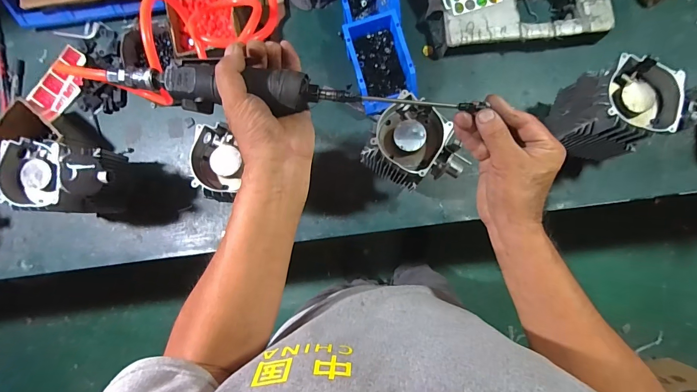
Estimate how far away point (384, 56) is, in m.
0.692
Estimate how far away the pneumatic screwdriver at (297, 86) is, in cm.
36.0
